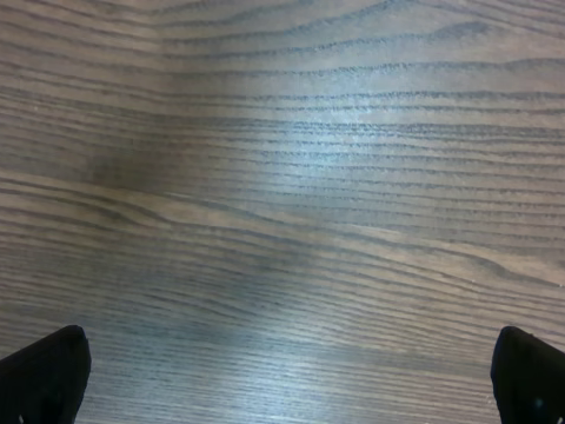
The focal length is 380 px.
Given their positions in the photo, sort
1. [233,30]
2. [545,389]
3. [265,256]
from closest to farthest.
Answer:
1. [545,389]
2. [233,30]
3. [265,256]

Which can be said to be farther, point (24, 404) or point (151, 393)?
point (151, 393)

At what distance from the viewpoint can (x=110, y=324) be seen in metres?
0.212

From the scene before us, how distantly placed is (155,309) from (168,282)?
0.018 meters

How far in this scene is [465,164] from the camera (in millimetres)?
215

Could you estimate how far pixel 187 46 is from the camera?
0.625 feet

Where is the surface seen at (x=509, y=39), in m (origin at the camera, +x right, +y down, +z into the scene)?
(0.123, -0.094, 0.205)

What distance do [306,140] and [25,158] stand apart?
0.471ft

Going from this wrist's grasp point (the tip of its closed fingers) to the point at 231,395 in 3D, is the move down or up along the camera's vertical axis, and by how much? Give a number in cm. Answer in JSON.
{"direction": "down", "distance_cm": 7.5}

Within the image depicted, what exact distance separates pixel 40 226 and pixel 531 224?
27.6cm

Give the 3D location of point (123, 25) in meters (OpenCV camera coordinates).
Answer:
(-0.078, -0.091, 0.186)

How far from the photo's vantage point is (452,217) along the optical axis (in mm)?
220

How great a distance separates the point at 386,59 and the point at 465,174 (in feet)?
0.258

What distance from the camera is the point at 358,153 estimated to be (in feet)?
0.682

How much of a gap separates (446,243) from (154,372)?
185 millimetres

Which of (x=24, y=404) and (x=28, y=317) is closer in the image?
(x=24, y=404)

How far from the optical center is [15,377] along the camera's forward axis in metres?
0.070

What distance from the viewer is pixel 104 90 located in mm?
190

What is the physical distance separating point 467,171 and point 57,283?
0.771ft

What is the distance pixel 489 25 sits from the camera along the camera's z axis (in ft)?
0.664

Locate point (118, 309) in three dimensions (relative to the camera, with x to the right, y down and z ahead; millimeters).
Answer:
(-91, 54, 211)

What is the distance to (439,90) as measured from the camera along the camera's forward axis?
8.12 inches

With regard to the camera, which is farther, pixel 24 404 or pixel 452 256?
pixel 452 256

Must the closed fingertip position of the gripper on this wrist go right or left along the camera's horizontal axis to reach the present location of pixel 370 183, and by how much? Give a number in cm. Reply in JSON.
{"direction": "right", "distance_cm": 4.9}

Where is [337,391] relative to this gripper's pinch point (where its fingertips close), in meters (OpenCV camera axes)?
(0.034, 0.076, 0.138)

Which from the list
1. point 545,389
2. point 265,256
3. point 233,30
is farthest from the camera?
point 265,256

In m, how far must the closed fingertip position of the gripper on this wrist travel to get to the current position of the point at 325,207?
0.124
